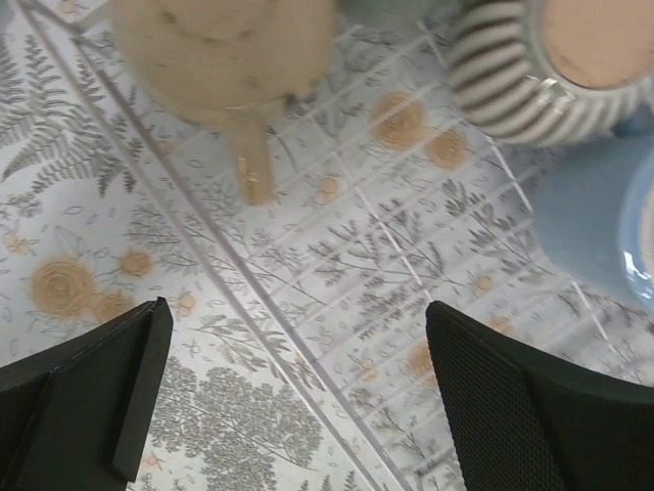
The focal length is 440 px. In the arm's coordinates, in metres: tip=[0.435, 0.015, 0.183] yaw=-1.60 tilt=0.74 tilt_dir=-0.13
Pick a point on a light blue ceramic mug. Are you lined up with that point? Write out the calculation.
Light blue ceramic mug: pixel (645, 215)
Going straight down, the gripper lands at: (278, 244)
Gap right in the image ~ 0.157 m
Gap up in the image ~ 0.029 m
Image right, in the arm's axes = (cos(yaw), sin(yaw)) = (cos(-1.60), sin(-1.60)) = (-0.029, -1.000)
Image up, in the arm's axes = (-sin(yaw), cos(yaw)) = (1.000, -0.029)
Move = gap right * image right + gap up * image up = 0.157 * (-0.029, -1.000) + 0.029 * (1.000, -0.029) = (0.024, -0.158) m
New position = tip + move = (0.435, 0.015) + (0.024, -0.158) = (0.459, -0.143) m
Length of the move = sqrt(0.024**2 + (-0.158)**2) = 0.160 m
Lined up (within 0.02 m)? 0.160 >= 0.02, so no
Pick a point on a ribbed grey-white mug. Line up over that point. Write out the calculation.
Ribbed grey-white mug: pixel (521, 72)
Going straight down, the gripper lands at: (278, 244)
Gap right in the image ~ 0.103 m
Gap up in the image ~ 0.091 m
Image right, in the arm's axes = (cos(yaw), sin(yaw)) = (cos(-1.60), sin(-1.60)) = (-0.029, -1.000)
Image up, in the arm's axes = (-sin(yaw), cos(yaw)) = (1.000, -0.029)
Move = gap right * image right + gap up * image up = 0.103 * (-0.029, -1.000) + 0.091 * (1.000, -0.029) = (0.088, -0.106) m
New position = tip + move = (0.435, 0.015) + (0.088, -0.106) = (0.523, -0.091) m
Length of the move = sqrt(0.088**2 + (-0.106)**2) = 0.138 m
Lined up to begin with (within 0.02 m)? 0.138 >= 0.02, so no
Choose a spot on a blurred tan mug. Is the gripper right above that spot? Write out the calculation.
Blurred tan mug: pixel (219, 42)
Going straight down, the gripper lands at: (278, 244)
Gap right in the image ~ -0.027 m
Gap up in the image ~ 0.094 m
Image right, in the arm's axes = (cos(yaw), sin(yaw)) = (cos(-1.60), sin(-1.60)) = (-0.029, -1.000)
Image up, in the arm's axes = (-sin(yaw), cos(yaw)) = (1.000, -0.029)
Move = gap right * image right + gap up * image up = -0.027 * (-0.029, -1.000) + 0.094 * (1.000, -0.029) = (0.095, 0.024) m
New position = tip + move = (0.435, 0.015) + (0.095, 0.024) = (0.530, 0.039) m
Length of the move = sqrt(0.095**2 + 0.024**2) = 0.098 m
Lined up (within 0.02 m)? 0.098 >= 0.02, so no
